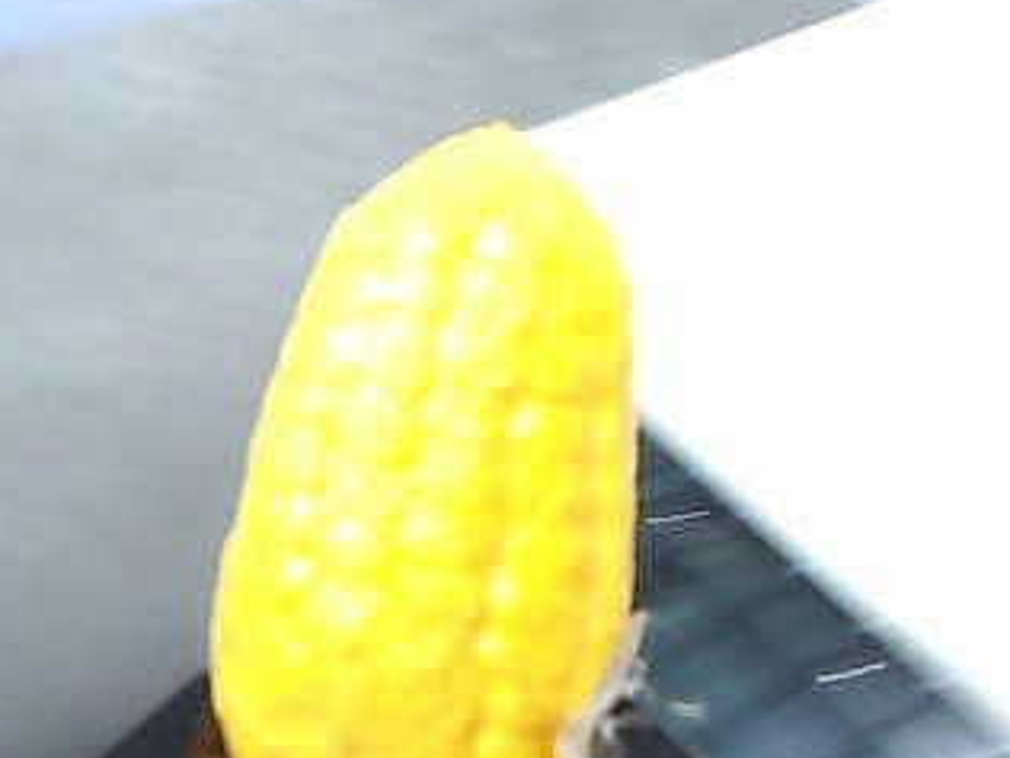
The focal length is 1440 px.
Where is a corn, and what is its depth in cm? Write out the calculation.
Location: (426, 538)
Edge pixels: (212, 655), (601, 685)
Size in the image = √((601 − 212)² + (685 − 655)²) = 390 px
Real size ≈ 3.2 cm
Depth = focal length × real size ÷ size in the image = 1440 × 3.2 ÷ 390 = 11.8 cm
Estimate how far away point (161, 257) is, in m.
0.623
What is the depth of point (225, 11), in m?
0.791
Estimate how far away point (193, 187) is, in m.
0.664
